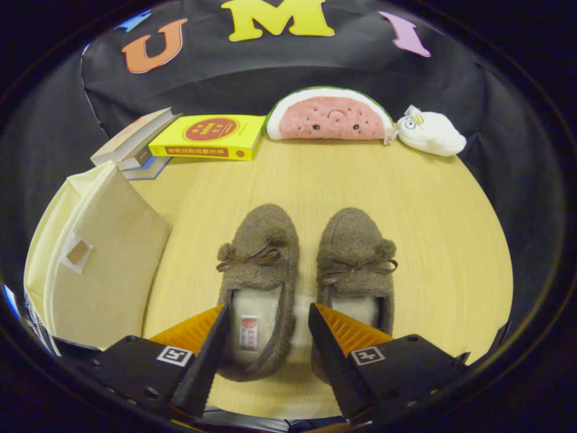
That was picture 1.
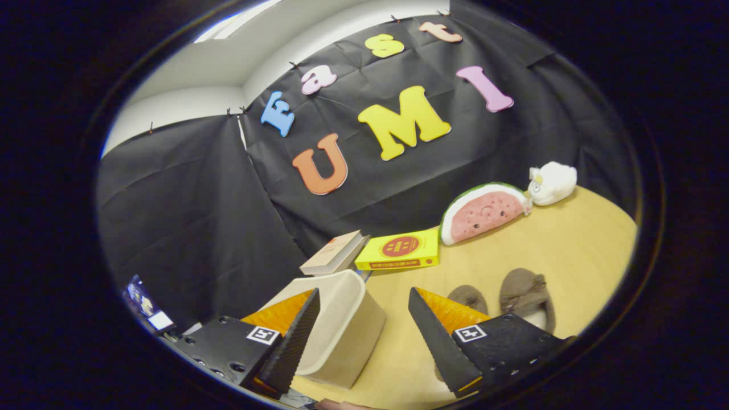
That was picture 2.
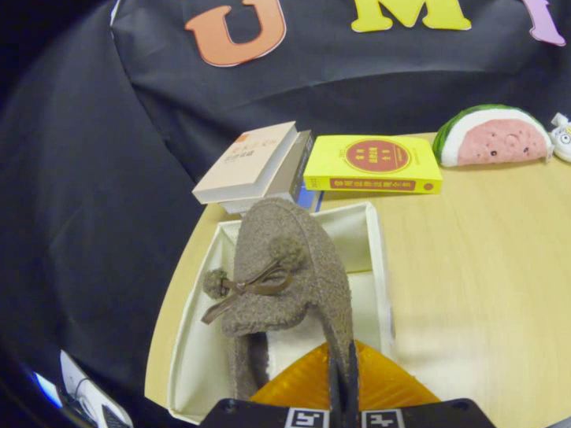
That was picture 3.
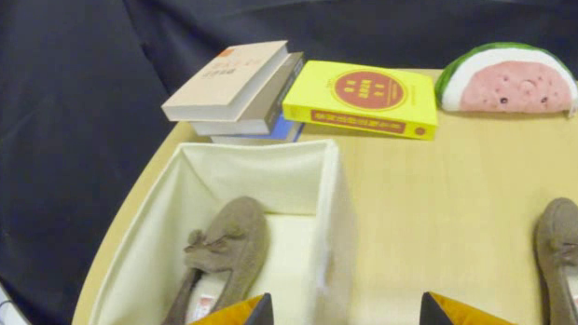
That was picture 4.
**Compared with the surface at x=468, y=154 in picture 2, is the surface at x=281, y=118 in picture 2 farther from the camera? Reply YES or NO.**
YES.

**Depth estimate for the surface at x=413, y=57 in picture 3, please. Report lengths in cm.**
53.5 cm.

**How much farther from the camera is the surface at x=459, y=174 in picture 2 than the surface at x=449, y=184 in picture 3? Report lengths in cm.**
32.5 cm.

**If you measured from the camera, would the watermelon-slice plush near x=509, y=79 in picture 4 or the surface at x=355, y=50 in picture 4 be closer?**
The watermelon-slice plush near x=509, y=79 in picture 4.

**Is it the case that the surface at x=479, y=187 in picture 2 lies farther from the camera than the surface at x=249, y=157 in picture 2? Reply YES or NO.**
NO.

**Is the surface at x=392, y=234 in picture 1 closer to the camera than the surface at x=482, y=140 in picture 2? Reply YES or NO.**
YES.

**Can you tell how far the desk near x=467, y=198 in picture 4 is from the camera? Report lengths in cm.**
36.0 cm.

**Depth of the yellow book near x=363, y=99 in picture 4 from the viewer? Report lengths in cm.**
50.2 cm.

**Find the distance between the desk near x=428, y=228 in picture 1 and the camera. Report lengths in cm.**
26.8 cm.

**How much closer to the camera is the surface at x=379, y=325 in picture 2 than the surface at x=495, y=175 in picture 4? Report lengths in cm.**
8.6 cm.

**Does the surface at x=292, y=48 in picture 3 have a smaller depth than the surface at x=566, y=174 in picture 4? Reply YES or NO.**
NO.

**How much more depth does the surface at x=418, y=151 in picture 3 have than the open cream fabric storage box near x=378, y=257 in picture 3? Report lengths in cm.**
28.1 cm.

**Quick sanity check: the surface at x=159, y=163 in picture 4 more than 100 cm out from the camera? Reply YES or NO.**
NO.

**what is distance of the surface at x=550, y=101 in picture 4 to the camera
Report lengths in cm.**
40.4 cm.

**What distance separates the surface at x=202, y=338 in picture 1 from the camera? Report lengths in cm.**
7.8 cm.

